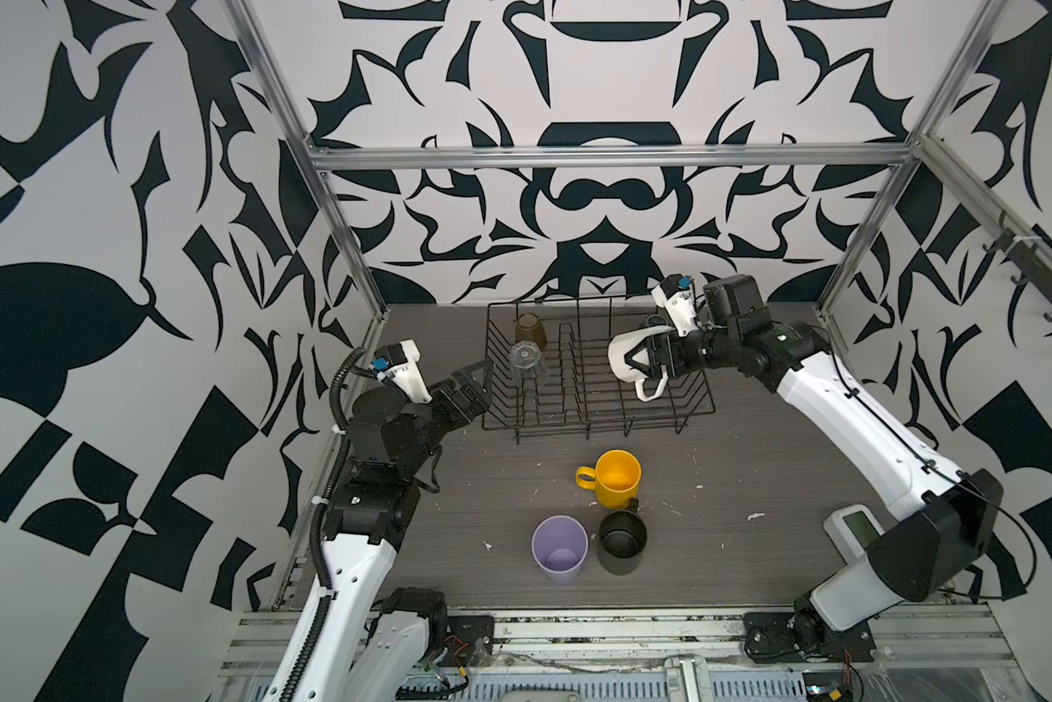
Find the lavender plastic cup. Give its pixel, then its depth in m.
(560, 543), 0.735 m
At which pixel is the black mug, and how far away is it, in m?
(623, 536), 0.854 m
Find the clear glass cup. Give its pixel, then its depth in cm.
(526, 357), 98.4 cm
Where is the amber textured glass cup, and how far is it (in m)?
(529, 328), 1.058 m
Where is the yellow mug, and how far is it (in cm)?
(615, 477), 91.8 cm
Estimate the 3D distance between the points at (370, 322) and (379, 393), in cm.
81.7
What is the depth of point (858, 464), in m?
0.497
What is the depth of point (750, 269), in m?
1.210
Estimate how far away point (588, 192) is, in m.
1.039
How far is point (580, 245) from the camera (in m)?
1.146
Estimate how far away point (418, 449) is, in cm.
59.2
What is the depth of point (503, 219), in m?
1.094
